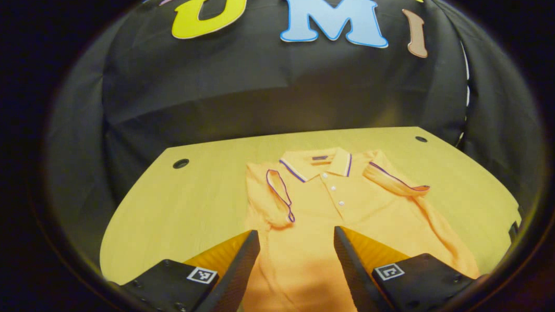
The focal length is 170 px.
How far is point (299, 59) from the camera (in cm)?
46.1
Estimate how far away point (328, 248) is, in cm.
20.2
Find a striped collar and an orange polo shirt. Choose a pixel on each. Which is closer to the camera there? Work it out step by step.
Striped collar: at (333, 158), depth ≈ 42.1 cm
Orange polo shirt: at (328, 187), depth ≈ 32.4 cm
Depths: 32.4 < 42.1
Answer: orange polo shirt
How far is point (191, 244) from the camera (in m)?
0.197
